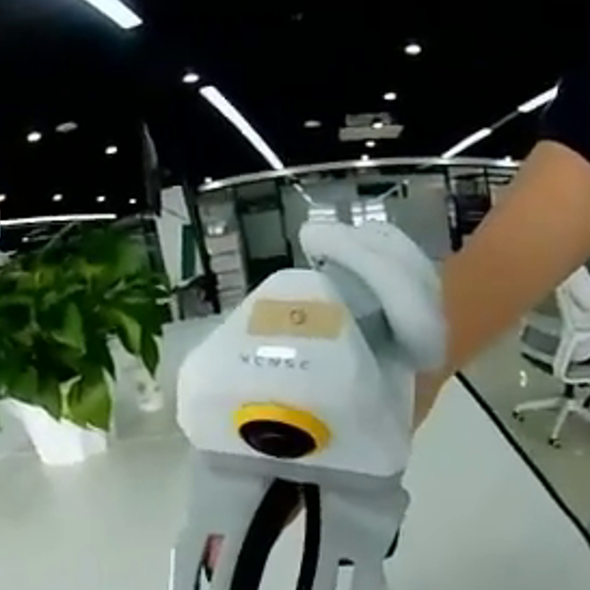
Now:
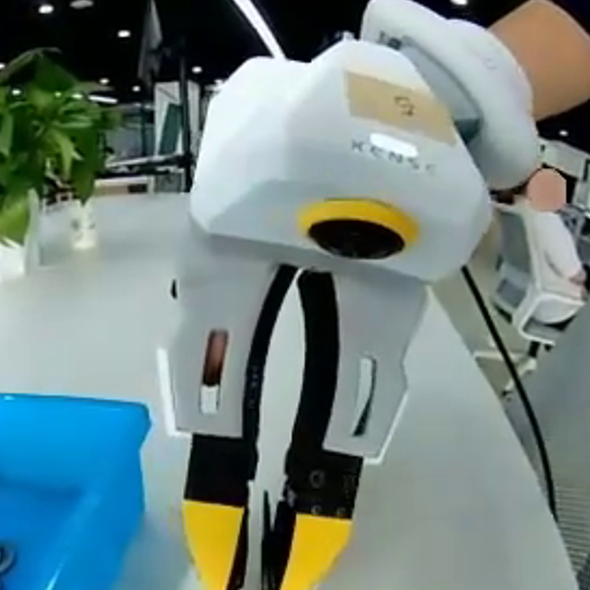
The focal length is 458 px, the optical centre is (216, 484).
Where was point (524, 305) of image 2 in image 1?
[561, 351]
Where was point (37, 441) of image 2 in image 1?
out of view
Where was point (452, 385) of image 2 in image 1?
[540, 527]
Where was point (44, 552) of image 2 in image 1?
out of view
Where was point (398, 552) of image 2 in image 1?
out of view
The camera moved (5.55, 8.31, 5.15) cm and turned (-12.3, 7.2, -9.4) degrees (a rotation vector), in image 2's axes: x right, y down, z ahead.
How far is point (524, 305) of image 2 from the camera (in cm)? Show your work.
Same point in image 1: (561, 351)
Lens distortion: too large to triangulate
Depth by eye ≈ 155.4 cm
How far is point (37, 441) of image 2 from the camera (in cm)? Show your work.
Same point in image 1: out of view, so can't triangulate
Depth by eye ≈ 21.0 cm
